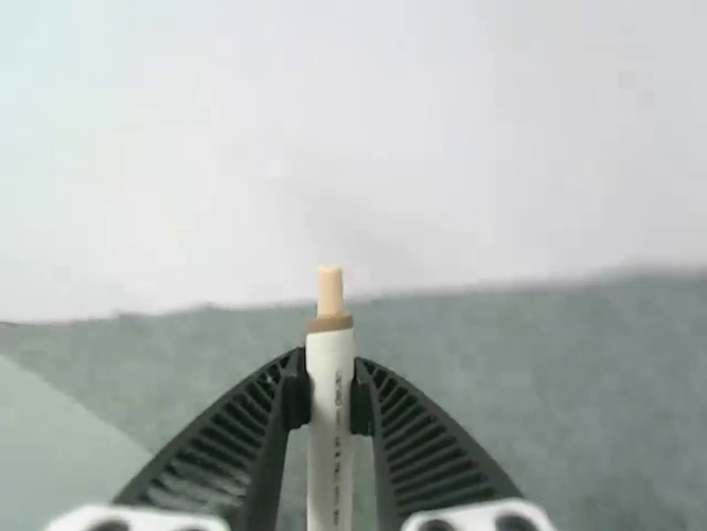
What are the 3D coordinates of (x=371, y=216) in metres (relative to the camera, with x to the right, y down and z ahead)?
(0.008, -0.045, 0.454)

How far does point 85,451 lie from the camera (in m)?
0.399

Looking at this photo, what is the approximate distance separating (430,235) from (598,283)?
0.479 ft

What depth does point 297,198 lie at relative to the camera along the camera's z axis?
0.460m

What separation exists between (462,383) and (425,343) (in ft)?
0.171

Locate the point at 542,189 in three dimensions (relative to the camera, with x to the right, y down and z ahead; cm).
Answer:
(14.6, -6.2, 40.5)

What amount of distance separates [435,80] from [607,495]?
0.293m

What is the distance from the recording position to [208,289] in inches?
21.21

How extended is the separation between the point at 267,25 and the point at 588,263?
0.325 m

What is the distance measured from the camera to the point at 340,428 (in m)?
0.129

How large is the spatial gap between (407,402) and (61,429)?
1.421 feet

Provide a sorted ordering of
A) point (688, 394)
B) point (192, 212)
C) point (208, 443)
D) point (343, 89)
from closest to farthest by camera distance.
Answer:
point (208, 443)
point (688, 394)
point (343, 89)
point (192, 212)

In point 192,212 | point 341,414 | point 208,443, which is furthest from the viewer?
point 192,212

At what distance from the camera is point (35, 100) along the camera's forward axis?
454mm

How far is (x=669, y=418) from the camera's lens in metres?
0.300

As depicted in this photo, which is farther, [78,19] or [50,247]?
[50,247]

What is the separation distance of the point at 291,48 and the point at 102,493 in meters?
0.356

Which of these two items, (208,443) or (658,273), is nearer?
(208,443)

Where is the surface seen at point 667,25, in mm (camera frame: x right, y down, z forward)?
(198, -156, 323)

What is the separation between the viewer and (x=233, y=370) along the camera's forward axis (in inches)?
17.16

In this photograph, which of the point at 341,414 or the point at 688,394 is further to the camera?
the point at 688,394

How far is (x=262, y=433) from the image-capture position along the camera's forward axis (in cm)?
10.2

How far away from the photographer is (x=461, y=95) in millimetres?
377
